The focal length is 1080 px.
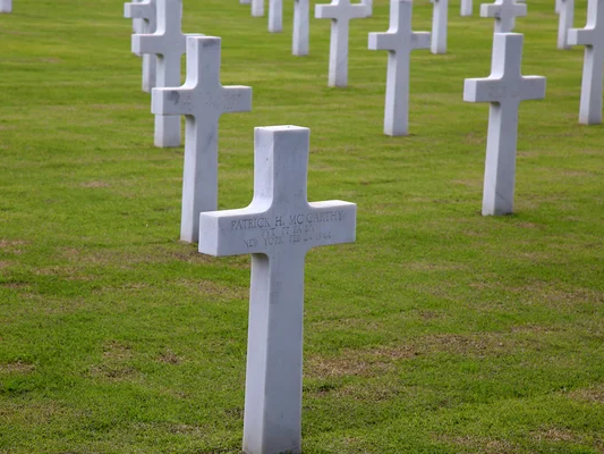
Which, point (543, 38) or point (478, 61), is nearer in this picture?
point (478, 61)

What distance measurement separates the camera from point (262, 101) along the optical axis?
614 inches

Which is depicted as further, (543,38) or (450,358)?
(543,38)

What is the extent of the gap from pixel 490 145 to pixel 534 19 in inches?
774

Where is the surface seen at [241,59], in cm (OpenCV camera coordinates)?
(-109, -302, 1955)

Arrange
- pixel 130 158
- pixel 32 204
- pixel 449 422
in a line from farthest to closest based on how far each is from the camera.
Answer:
pixel 130 158 → pixel 32 204 → pixel 449 422

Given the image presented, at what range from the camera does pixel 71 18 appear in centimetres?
2470

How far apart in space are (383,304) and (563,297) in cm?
131

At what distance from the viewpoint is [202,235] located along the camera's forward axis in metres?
4.75

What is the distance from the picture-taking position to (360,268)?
8.12 meters

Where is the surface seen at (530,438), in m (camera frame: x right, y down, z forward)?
(1.11, 1.03, 5.28)

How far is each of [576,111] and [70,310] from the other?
1125 centimetres

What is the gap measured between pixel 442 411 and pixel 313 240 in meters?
1.23

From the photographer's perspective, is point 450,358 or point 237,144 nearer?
point 450,358

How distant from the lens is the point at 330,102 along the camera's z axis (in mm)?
16116

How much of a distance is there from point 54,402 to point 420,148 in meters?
8.42

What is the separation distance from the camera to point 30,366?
5.92m

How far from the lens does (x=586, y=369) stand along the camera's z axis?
621 centimetres

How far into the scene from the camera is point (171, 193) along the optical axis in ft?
33.6

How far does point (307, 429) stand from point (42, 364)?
5.24 ft

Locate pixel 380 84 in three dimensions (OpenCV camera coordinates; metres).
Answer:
(1.32, -2.40, 18.25)

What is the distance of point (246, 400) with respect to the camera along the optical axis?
4.95 metres

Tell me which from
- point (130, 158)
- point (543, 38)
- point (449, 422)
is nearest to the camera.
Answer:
point (449, 422)
